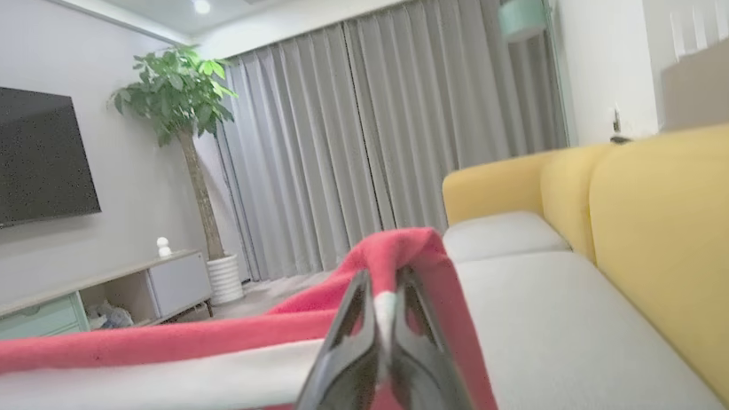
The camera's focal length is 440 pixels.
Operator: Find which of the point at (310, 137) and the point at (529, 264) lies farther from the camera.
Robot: the point at (310, 137)
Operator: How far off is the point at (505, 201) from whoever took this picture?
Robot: 270 cm
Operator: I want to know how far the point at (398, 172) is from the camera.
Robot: 370 cm
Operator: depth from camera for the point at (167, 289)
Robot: 269 cm
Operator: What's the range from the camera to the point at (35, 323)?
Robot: 194 cm
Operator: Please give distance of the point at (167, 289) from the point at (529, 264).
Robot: 222 cm
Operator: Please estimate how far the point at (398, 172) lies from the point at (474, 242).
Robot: 185 cm
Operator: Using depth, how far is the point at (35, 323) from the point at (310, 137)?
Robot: 244 cm
